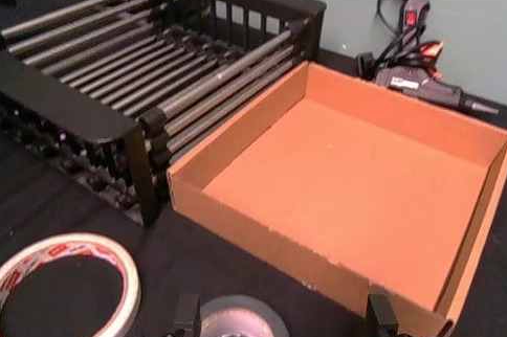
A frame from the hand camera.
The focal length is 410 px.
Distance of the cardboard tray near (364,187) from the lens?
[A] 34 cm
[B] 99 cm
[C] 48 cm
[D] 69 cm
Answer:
A
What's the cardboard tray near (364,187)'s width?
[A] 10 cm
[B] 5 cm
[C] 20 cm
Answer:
C
